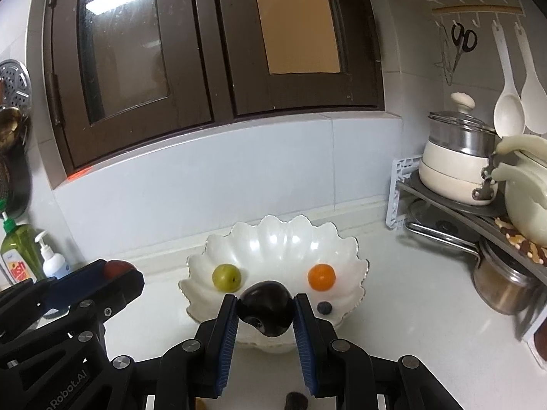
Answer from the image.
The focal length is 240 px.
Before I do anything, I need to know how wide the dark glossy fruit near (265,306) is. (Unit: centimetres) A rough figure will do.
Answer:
3 cm
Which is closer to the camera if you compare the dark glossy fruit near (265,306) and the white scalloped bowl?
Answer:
the dark glossy fruit
